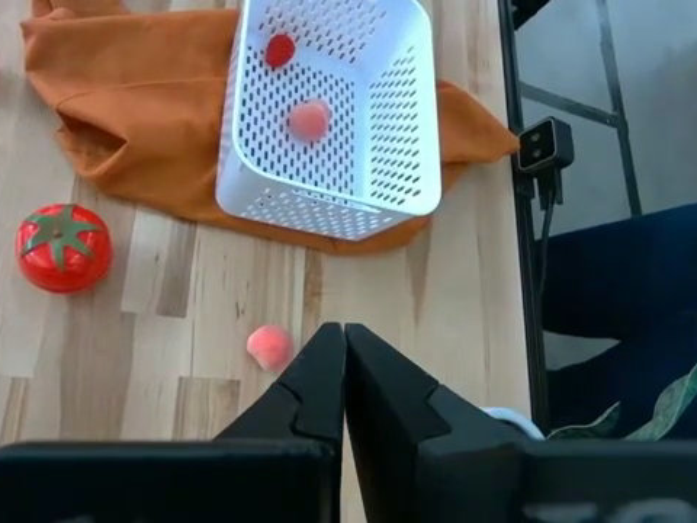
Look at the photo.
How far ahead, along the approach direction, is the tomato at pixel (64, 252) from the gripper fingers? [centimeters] 15.9 cm
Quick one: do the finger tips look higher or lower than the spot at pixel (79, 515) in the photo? Higher
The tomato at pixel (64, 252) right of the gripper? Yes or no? No
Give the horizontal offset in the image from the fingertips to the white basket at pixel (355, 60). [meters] Right by 0.032 m
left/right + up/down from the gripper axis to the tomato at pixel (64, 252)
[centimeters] Left by 15.1 cm; down by 2.9 cm
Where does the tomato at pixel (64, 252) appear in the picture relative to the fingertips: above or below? Above
